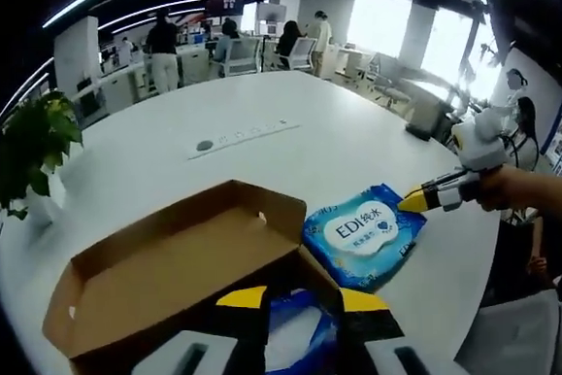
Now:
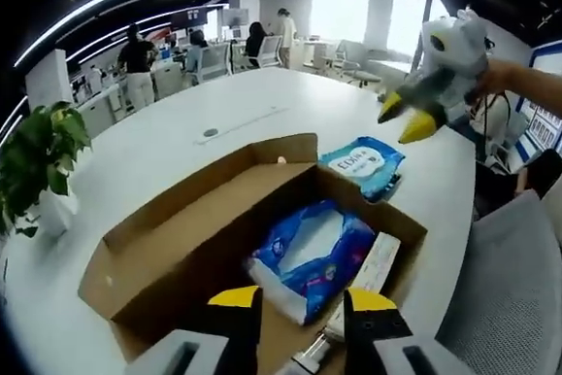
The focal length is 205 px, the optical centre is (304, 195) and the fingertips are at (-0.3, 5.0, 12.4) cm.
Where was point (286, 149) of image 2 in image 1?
[271, 206]
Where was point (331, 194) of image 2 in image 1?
[312, 284]
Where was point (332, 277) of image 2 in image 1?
out of view
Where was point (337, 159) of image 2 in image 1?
[337, 219]
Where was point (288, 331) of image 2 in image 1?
out of view
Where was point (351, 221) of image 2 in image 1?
[325, 333]
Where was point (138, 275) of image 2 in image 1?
[101, 321]
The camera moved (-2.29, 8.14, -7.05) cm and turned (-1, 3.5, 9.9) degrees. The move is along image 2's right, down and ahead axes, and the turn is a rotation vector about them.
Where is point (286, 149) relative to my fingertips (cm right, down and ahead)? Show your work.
Same point in image 1: (271, 206)
Lens distortion: small
Without the rotation = (271, 206) rotated by (1, -3.5, -9.9) degrees = (260, 209)
Parallax in y = 209 - 149 = 60 px
Pixels from centre = 209 - 195 = 14 px
Depth = (focal length · move down - pixels from centre · move ahead) / parallax = (205 · 8.14 - 14 · (-7.05)) / 60 = (1668.7 - (-98.7)) / 60 = 1767.4 / 60 = 29.5 cm
Right of the camera ≈ -2.5 cm
Down from the camera ≈ -6.8 cm
From the fingertips = (right, down, depth) - fingertips = (-2.5, -6.8, 29.5) - (-0.3, 5.0, 12.4) = (-2.2, -11.8, 17.1) cm
Is that point where the fingertips would close? no
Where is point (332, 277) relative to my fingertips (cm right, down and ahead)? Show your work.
Same point in image 1: out of view, so can't triangulate
Depth by eye ≈ 19.0 cm
Right of the camera ≈ 2.8 cm
Down from the camera ≈ 8.1 cm
From the fingertips = (right, down, depth) - fingertips = (2.8, 8.1, 19.0) - (-0.3, 5.0, 12.4) = (3.1, 3.1, 6.6) cm
Is that point where the fingertips would close? no
